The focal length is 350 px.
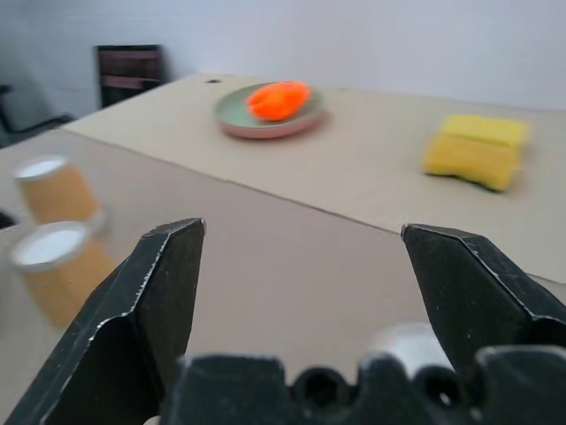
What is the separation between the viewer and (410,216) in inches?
15.07

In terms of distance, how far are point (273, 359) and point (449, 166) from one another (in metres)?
0.42

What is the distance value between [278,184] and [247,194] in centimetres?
4.3

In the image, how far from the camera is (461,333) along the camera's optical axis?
7.5 centimetres

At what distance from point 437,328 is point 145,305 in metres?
0.07

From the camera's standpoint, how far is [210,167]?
0.51m

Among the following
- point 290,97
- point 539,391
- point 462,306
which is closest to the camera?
point 539,391

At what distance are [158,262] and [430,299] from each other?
6.7cm

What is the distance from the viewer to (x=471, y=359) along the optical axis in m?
0.07

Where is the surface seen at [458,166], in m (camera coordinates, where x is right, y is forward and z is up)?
(0.213, 0.409, 0.054)

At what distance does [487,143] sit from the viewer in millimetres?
413

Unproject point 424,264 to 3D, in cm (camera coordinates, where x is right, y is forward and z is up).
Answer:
(3.9, 9.2, -1.4)

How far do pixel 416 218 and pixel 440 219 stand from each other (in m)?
0.02

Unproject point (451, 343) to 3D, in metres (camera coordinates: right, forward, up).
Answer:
(0.040, 0.079, -0.030)

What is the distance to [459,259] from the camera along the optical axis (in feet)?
0.25

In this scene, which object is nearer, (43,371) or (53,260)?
(43,371)

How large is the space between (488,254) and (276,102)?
532mm

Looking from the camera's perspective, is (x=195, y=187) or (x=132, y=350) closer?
(x=132, y=350)

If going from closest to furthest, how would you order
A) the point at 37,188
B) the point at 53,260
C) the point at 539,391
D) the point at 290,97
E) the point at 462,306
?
the point at 539,391
the point at 462,306
the point at 53,260
the point at 37,188
the point at 290,97

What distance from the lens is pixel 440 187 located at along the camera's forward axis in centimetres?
41.9

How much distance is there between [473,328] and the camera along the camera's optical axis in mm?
71

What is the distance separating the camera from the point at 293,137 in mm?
564

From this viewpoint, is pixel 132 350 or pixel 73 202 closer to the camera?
pixel 132 350
